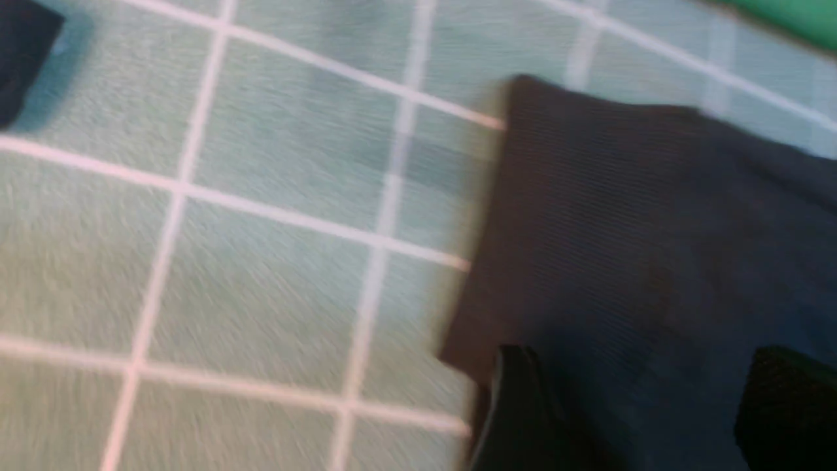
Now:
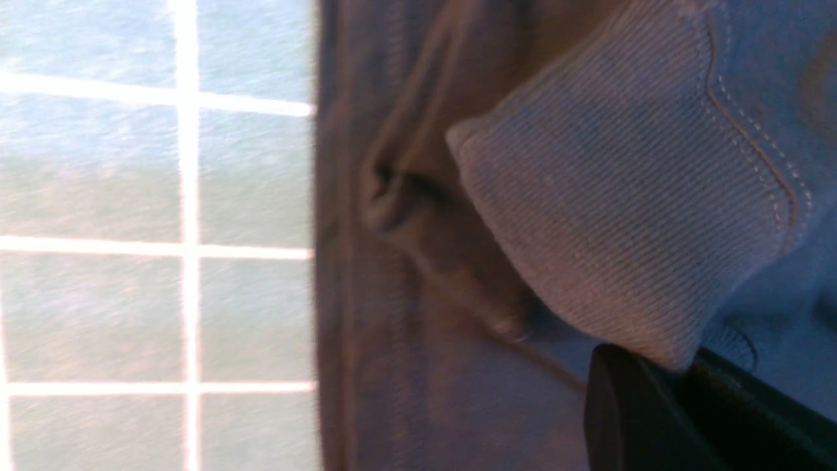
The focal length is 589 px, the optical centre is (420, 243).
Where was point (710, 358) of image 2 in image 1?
on the gripper
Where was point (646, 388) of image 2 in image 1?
on the gripper
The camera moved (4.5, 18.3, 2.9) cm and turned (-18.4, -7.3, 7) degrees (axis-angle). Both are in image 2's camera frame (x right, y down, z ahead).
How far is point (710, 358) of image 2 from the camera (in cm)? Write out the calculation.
Same point in image 1: it moves with the camera, so can't triangulate
Depth by eye ≈ 10.3 cm
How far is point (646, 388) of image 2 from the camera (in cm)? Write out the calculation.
Same point in image 1: it moves with the camera, so can't triangulate
Depth by eye ≈ 9.8 cm
